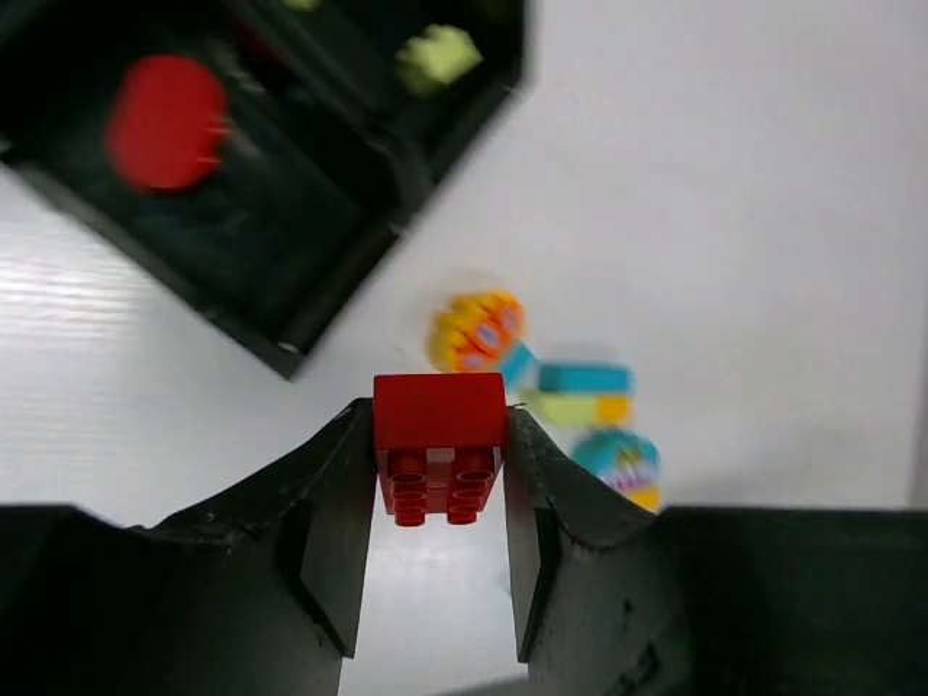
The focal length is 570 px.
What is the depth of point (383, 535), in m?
0.37
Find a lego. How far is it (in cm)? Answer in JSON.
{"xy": [566, 377], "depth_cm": 38.8}
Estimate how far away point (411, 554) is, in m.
0.38
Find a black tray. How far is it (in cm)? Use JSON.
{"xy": [268, 245], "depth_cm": 32.2}
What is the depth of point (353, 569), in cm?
11.3
